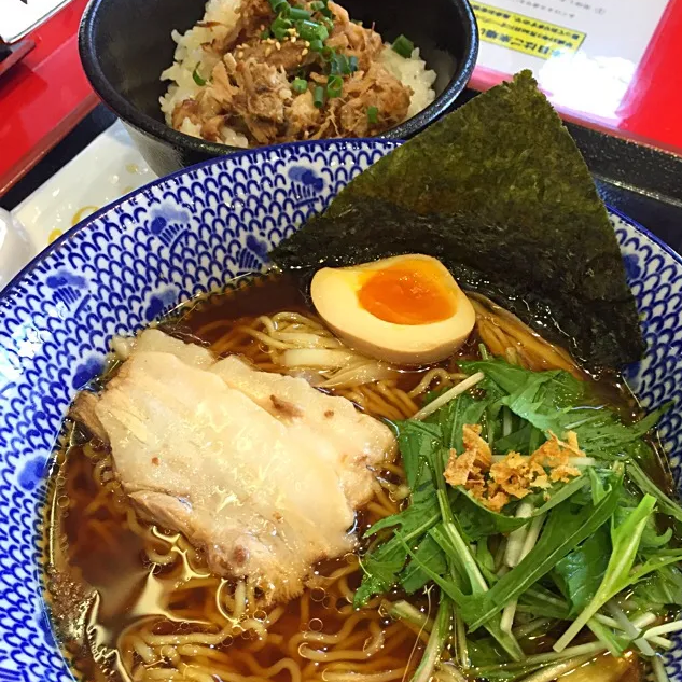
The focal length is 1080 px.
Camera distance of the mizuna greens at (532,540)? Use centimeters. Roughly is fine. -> 29
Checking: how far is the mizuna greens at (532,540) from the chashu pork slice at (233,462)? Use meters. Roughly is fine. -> 0.09
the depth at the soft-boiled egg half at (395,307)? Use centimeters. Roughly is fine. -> 36
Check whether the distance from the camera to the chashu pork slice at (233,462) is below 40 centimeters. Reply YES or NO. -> YES
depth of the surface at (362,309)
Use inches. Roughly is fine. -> 14
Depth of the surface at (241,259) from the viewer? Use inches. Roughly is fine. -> 14
